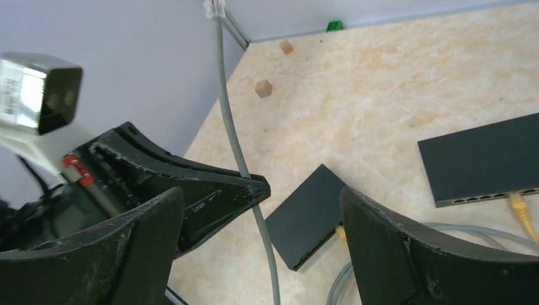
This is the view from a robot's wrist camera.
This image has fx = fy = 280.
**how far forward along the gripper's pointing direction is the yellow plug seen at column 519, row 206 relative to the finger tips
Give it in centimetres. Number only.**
8.2

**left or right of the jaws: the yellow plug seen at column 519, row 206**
right

